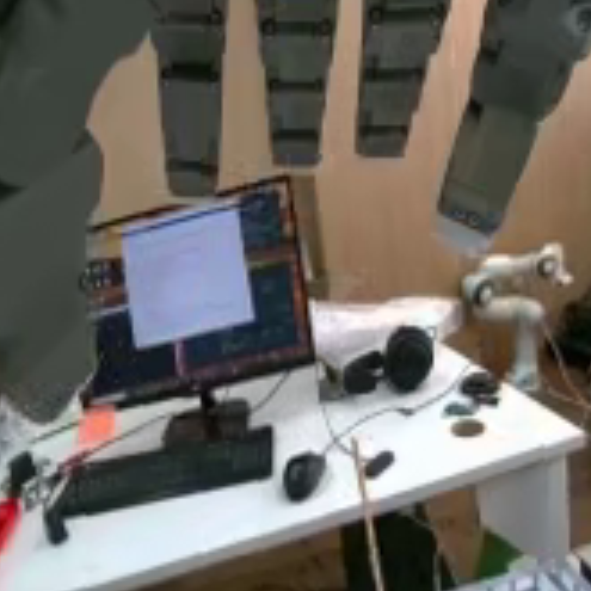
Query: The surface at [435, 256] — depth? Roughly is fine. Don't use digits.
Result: two hundred sixty-nine centimetres
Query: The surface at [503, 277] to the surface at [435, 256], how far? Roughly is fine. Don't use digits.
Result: thirty-five centimetres
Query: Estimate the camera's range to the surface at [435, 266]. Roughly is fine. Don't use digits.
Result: two hundred seventy centimetres
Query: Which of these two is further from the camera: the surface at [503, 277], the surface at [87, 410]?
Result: the surface at [503, 277]
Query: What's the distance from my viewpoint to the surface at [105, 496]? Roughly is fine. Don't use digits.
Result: ninety centimetres
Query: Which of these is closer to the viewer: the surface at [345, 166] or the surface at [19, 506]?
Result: the surface at [19, 506]
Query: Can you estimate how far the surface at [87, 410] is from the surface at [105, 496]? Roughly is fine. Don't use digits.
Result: twenty-three centimetres
